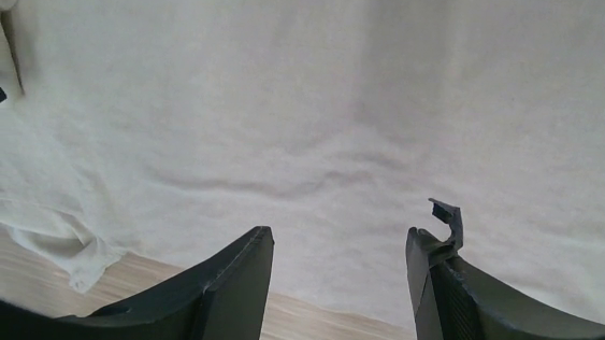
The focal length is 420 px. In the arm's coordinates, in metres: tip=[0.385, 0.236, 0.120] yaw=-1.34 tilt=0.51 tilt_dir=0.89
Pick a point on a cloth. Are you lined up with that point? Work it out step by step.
Cloth: at (204, 102)
Going straight down, the gripper lands at: (400, 139)
Error right in the picture ~ -0.125 m
Error up in the picture ~ 0.009 m
Picture right, in the arm's axes = (cos(yaw), sin(yaw)) = (cos(-1.34), sin(-1.34)) = (0.229, -0.973)
Picture up, in the arm's axes = (-sin(yaw), cos(yaw)) = (0.973, 0.229)
Move = error right * picture right + error up * picture up = -0.125 * (0.229, -0.973) + 0.009 * (0.973, 0.229) = (-0.020, 0.124) m
Target = tip + move = (0.385, 0.236) + (-0.020, 0.124) = (0.365, 0.360) m
Length of the move = sqrt((-0.020)**2 + 0.124**2) = 0.126 m
Lined up (within 0.02 m)? 0.126 >= 0.02, so no
